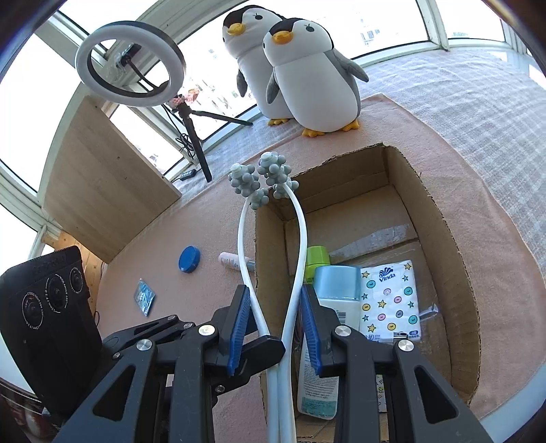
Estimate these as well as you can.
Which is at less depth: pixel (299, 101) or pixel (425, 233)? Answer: pixel (425, 233)
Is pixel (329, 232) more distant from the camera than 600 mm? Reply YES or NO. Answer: NO
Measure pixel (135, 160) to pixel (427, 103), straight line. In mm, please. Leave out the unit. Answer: 658
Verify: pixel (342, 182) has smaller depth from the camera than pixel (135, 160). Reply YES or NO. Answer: YES
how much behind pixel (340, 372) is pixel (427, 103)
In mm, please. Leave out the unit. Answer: 187
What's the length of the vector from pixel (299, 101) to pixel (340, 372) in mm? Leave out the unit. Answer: 340
